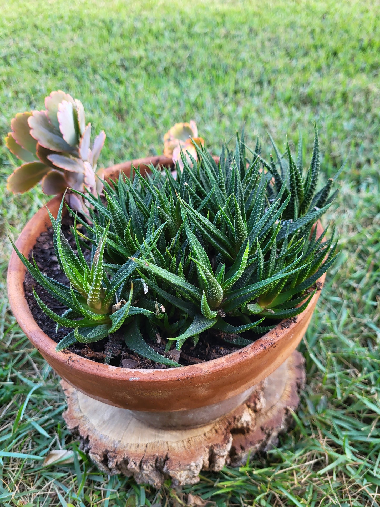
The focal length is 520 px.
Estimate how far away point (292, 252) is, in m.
0.421
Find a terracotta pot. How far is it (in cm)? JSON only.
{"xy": [157, 385], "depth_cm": 37.8}
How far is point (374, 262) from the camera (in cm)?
68.6
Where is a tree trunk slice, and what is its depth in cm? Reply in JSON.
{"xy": [186, 444], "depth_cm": 49.8}
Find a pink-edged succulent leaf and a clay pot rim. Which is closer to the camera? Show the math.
Pink-edged succulent leaf: pixel (47, 133), depth ≈ 50.4 cm
Clay pot rim: pixel (128, 372), depth ≈ 38.0 cm
Compare the depths: 38.0 < 50.4
Closer to the camera: clay pot rim
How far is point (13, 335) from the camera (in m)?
0.633
